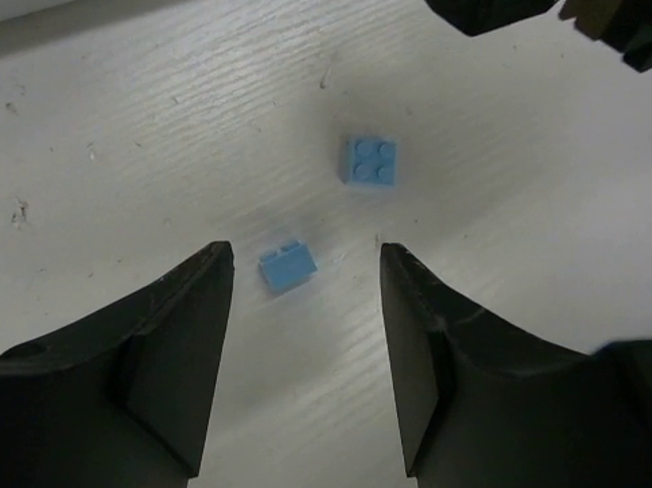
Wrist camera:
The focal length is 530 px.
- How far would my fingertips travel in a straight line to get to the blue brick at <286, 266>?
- Approximately 3.5 centimetres.
